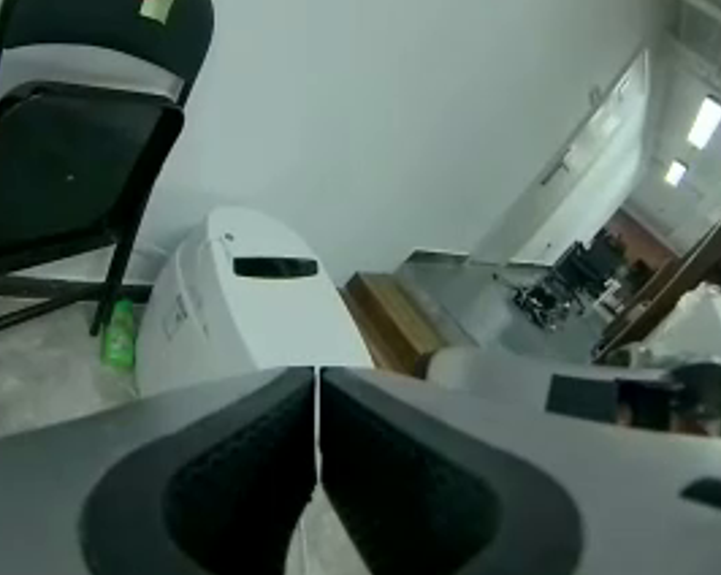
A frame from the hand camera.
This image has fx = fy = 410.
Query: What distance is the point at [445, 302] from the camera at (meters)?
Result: 2.368
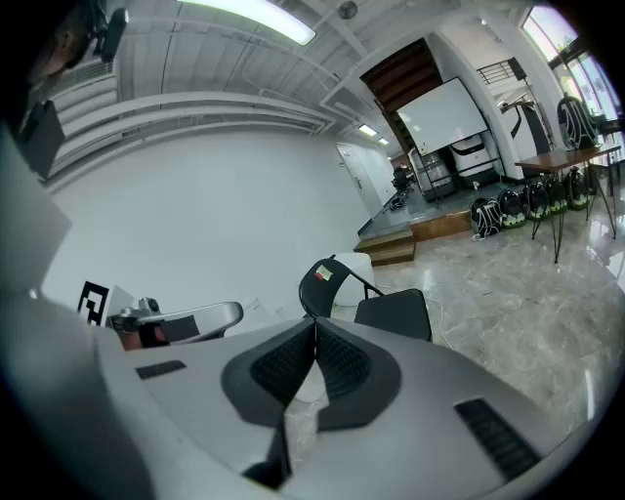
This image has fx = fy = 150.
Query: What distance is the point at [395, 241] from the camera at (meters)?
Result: 2.060
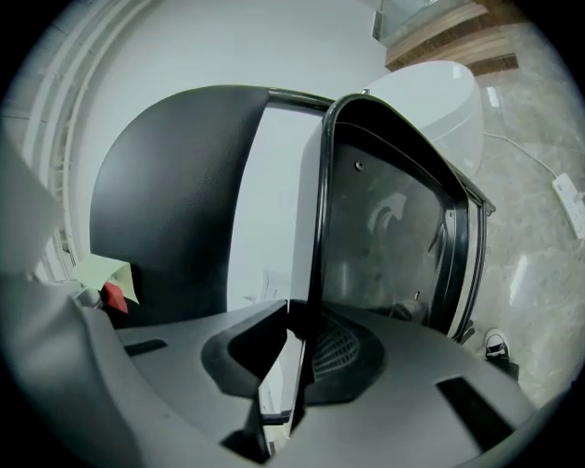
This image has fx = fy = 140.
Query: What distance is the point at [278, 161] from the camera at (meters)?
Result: 0.771
